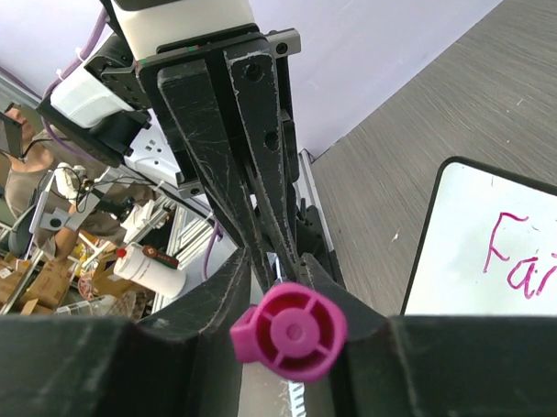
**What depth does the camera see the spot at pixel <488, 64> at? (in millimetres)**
Approximately 563 millimetres.

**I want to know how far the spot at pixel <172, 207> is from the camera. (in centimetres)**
Maybe 139.6 centimetres.

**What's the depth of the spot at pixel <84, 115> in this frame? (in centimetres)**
It's roughly 41.9 centimetres from the lens.

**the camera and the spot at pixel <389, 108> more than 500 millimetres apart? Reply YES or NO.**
YES

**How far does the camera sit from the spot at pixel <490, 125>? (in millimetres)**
Roughly 495 millimetres.

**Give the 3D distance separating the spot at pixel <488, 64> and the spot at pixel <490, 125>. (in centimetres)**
About 13.6 centimetres.

